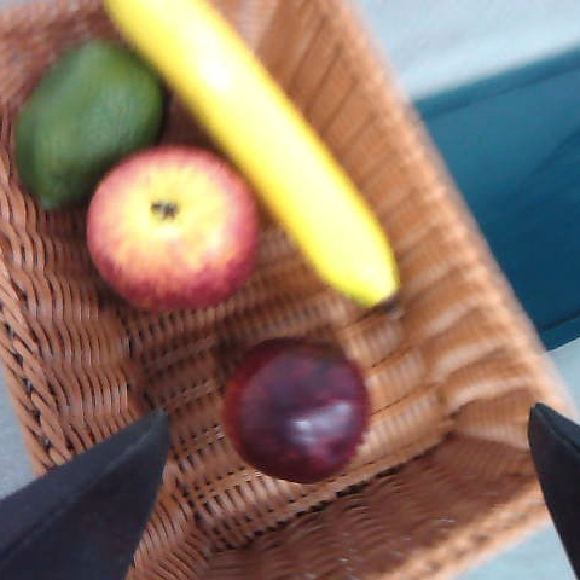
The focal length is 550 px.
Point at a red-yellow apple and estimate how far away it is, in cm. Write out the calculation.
Pixel: (174, 225)
Edges: (86, 230), (257, 224)
Size in the image = √((257 - 86)² + (230 - 224)²) = 171 px
Physical size ≈ 6.9 cm
Depth = focal length · physical size / size in the image = 550 · 6.9 / 171 = 22.2 cm
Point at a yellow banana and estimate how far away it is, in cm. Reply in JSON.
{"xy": [259, 145], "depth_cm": 25.8}
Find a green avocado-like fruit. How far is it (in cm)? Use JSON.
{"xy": [86, 115], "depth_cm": 24.1}
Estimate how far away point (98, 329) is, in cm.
25.3
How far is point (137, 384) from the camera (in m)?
0.26
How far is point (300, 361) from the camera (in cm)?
22.0
